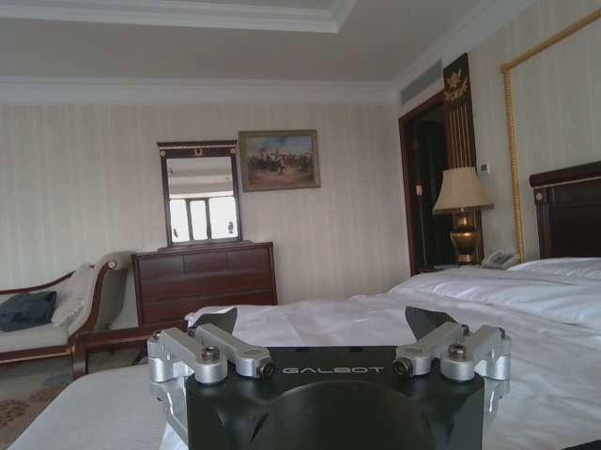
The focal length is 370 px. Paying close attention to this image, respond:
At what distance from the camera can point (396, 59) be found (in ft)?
11.475

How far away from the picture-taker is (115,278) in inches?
114.80

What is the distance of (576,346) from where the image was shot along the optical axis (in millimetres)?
905

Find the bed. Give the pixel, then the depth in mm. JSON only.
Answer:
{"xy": [526, 292], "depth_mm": 1295}

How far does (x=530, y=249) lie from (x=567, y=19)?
1397 mm

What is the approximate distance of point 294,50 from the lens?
124.05 inches

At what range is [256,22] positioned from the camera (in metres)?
2.746

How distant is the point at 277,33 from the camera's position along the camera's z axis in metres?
2.852

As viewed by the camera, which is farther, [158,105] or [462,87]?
[158,105]

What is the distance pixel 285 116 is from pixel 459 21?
5.719 ft

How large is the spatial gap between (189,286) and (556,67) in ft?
9.800

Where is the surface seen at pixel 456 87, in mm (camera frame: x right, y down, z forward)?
(1274, -1185, 3045)

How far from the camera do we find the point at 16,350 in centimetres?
260.5

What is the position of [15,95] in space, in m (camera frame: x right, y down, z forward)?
(-2.520, -1.192, 3.222)

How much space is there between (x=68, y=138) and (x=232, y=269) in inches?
76.02

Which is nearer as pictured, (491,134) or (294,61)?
(491,134)

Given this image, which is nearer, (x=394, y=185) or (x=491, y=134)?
(x=491, y=134)

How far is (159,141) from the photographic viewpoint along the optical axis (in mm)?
3510
